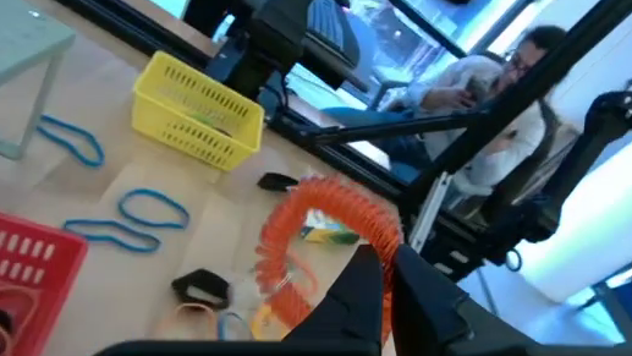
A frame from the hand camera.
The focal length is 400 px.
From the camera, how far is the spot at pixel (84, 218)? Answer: around 36.9 centimetres
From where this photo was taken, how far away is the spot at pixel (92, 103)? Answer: around 47.4 centimetres
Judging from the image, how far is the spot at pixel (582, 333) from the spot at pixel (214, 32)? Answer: around 367.7 centimetres
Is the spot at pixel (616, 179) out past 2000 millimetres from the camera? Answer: yes
